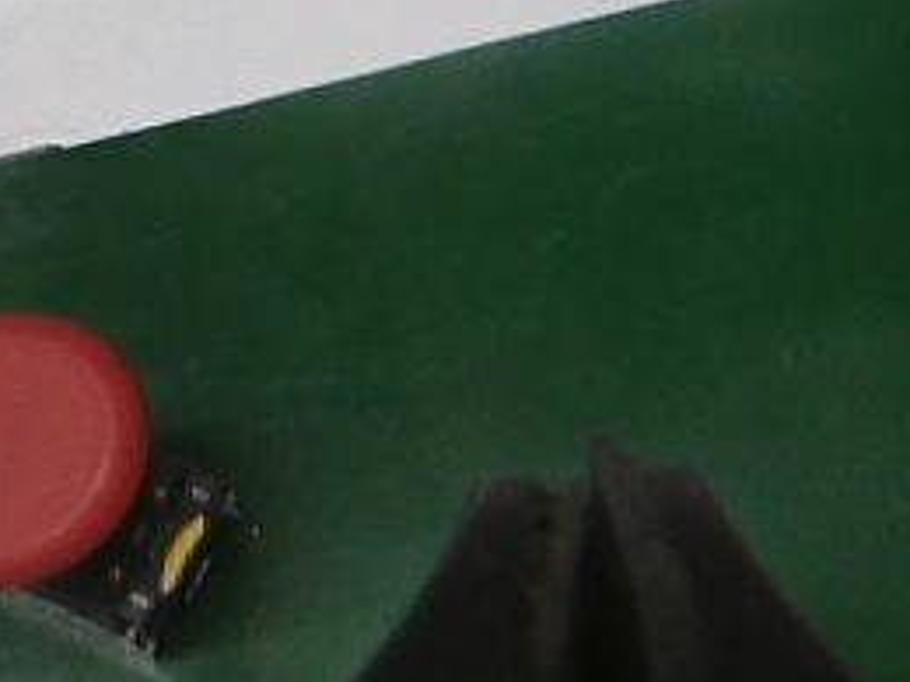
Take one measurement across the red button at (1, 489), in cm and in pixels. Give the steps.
True size ≈ 3.8 cm
Endpoints: (1, 316), (1, 585)
Size in pixels = 585 − 316 = 269 px
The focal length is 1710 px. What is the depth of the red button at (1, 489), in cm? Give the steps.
Depth = focal length × true size / size in pixels = 1710 × 3.8 / 269 = 24.2 cm
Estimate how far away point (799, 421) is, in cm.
31.2
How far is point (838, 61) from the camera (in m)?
0.339
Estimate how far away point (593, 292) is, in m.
0.320
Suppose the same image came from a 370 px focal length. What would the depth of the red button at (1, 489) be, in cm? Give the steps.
Depth = focal length × true size / size in pixels = 370 × 3.8 / 269 = 5.2 cm
